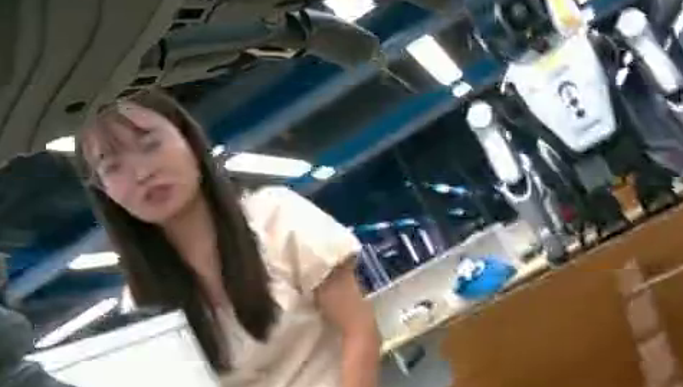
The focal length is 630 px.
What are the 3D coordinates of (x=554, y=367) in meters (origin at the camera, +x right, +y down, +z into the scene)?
(0.096, 0.078, 0.267)

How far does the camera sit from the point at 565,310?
0.861ft

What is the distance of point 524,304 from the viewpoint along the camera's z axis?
0.270 metres

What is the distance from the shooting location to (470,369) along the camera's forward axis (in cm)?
28.3

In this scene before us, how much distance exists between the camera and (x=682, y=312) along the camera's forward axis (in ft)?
0.715

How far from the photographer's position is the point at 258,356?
0.915 meters

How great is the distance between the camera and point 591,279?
0.258m

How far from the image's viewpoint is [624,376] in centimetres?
25.5

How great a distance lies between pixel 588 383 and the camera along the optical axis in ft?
0.859

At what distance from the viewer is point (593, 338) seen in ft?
0.849
